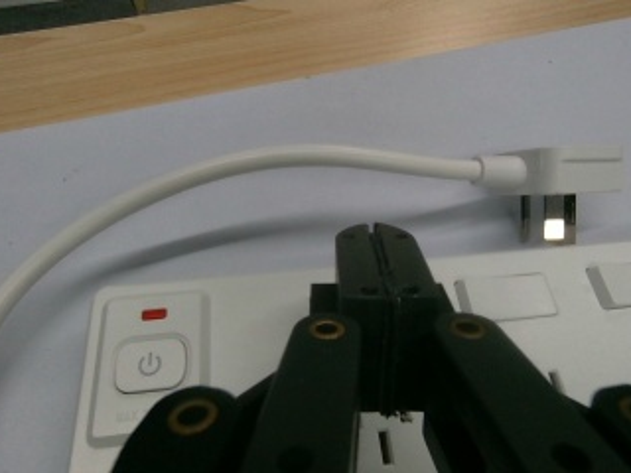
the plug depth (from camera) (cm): 14.3
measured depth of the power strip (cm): 13.0
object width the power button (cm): 1.8
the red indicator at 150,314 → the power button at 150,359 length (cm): 1.3
